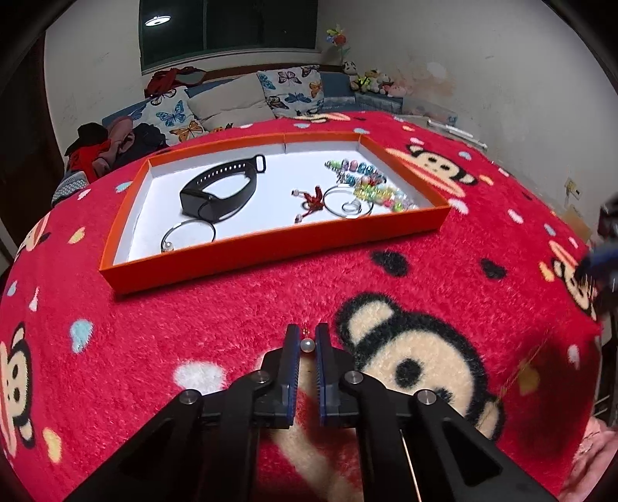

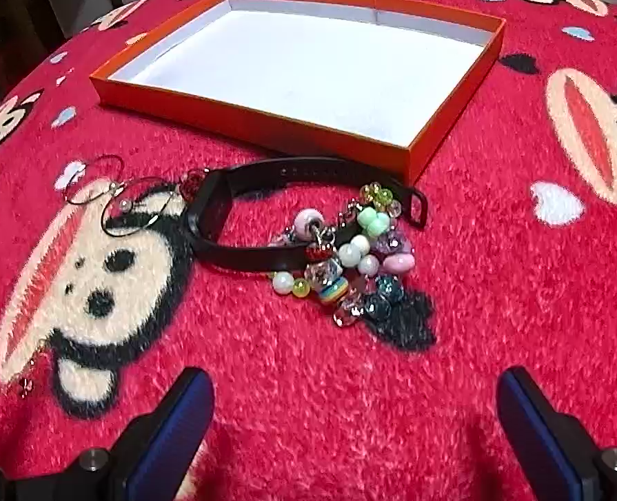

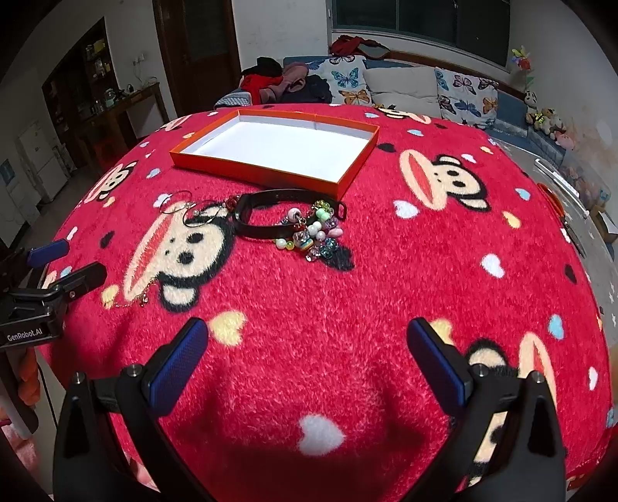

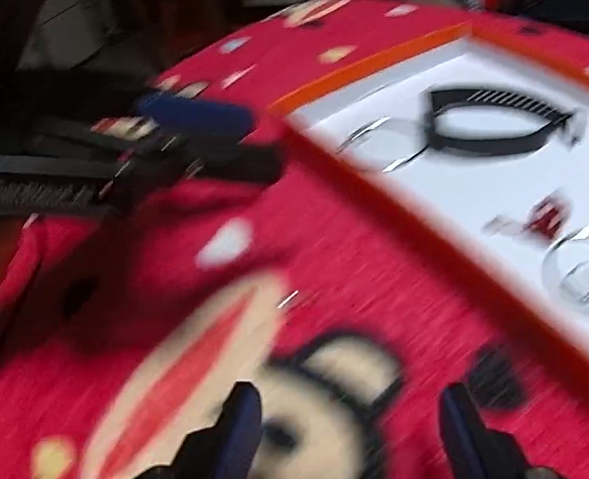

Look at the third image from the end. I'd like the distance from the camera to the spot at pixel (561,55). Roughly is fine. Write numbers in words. twenty-eight centimetres
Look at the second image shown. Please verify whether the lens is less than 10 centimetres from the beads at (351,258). no
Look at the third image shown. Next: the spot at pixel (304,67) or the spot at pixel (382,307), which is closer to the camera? the spot at pixel (382,307)
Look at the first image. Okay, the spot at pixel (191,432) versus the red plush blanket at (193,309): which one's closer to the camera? the spot at pixel (191,432)
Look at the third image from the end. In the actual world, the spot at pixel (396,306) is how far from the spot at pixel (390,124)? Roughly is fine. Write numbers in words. twelve centimetres
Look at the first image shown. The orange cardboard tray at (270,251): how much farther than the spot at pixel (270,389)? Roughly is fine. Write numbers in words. eight centimetres
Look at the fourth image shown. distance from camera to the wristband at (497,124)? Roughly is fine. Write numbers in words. twenty-six centimetres
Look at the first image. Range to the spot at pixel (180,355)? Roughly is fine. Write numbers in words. twelve centimetres
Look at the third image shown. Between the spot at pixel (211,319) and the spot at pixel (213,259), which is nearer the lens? the spot at pixel (211,319)
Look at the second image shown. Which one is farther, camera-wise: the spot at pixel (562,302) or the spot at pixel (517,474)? the spot at pixel (562,302)
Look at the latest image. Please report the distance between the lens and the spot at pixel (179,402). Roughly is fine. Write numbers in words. eighteen centimetres
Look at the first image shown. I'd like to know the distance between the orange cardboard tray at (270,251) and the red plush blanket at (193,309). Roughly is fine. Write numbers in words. seven centimetres
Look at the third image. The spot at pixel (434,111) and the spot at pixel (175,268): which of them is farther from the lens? the spot at pixel (434,111)
